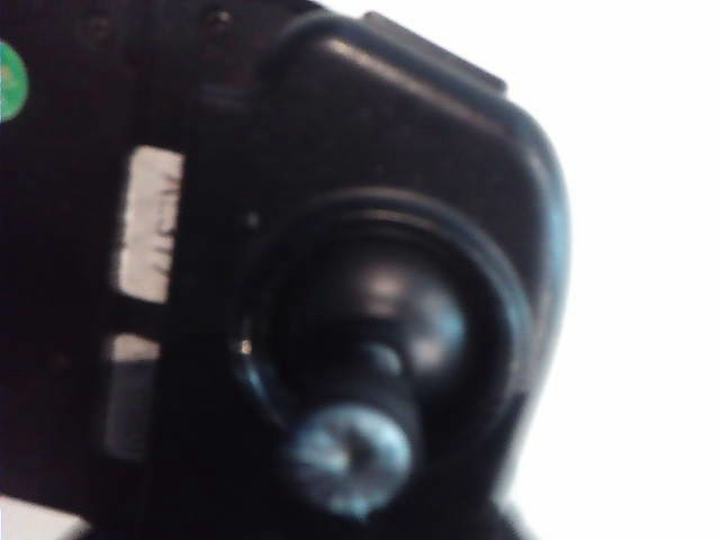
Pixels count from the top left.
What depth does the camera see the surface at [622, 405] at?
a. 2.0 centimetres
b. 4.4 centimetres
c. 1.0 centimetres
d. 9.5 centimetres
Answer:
d
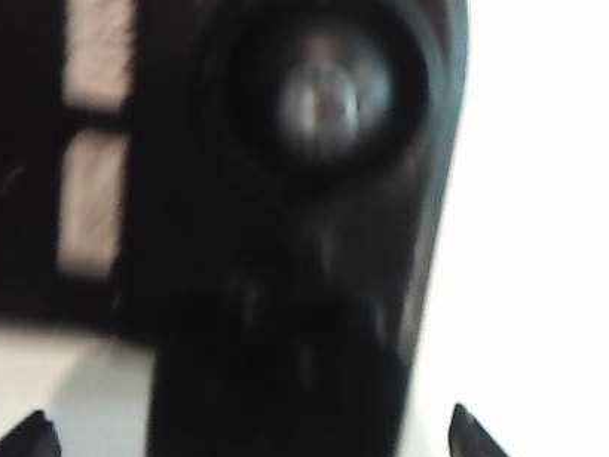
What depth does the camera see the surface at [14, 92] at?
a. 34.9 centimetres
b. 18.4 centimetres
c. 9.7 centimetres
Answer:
c
